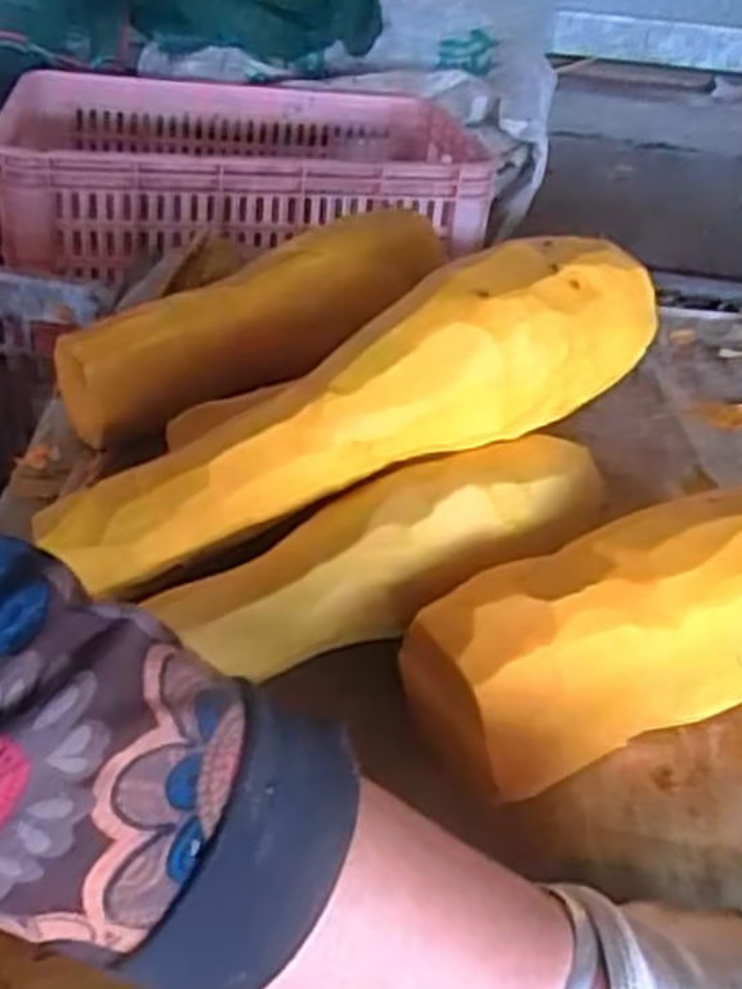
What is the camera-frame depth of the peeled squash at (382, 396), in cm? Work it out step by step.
Edges: (34, 536), (654, 286)
Actual size across the line of sight: about 36.8 cm
Apparent size = sqrt((654 - 34)^2 + (536 - 286)^2) = 669 px
Focal length: about 1020 px
Distance = focal length * actual size / apparent size = 1020 * 36.8 / 669 = 56.1 cm
